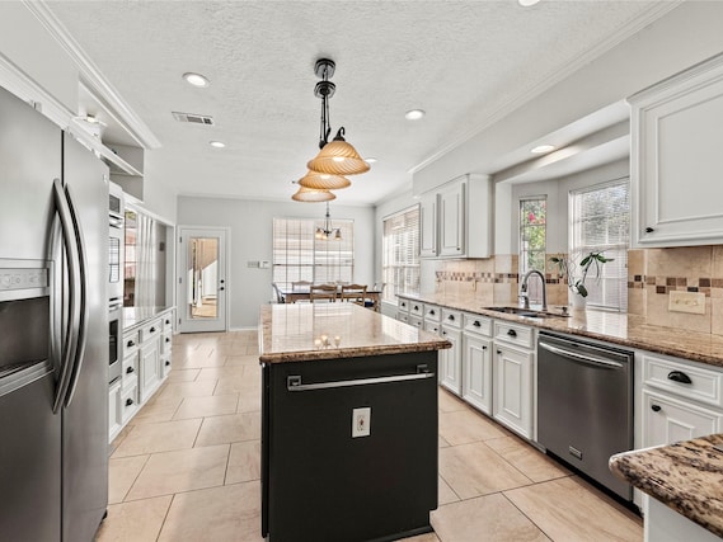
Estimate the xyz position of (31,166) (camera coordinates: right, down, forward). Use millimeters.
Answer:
(-1016, -321, 1117)

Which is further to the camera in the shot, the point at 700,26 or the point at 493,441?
the point at 493,441

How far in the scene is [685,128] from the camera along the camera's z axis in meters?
1.77

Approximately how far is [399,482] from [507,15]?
8.12 ft

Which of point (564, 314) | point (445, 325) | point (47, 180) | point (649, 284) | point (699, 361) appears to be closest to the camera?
point (47, 180)

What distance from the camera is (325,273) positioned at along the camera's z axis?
300 inches

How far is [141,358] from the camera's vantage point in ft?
10.2

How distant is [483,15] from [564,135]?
1.13 meters

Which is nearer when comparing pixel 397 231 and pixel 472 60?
pixel 472 60

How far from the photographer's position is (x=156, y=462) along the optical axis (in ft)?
7.78

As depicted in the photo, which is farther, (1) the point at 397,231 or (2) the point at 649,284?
(1) the point at 397,231

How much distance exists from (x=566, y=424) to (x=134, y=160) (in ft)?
15.3

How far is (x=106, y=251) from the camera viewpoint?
1732 mm

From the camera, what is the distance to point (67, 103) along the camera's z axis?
2239 millimetres

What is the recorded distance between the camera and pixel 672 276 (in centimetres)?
218

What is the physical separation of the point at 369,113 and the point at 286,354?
2516mm

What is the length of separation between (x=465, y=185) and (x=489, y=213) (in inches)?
15.7

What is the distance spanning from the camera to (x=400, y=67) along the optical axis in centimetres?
247

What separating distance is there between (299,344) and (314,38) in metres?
1.82

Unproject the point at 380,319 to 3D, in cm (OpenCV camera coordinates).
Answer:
(13, 32, 237)

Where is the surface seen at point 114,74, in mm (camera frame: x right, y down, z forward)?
(-1757, -1405, 2582)

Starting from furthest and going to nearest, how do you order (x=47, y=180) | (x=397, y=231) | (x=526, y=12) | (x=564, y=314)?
(x=397, y=231) → (x=564, y=314) → (x=526, y=12) → (x=47, y=180)

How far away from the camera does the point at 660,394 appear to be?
1.69m
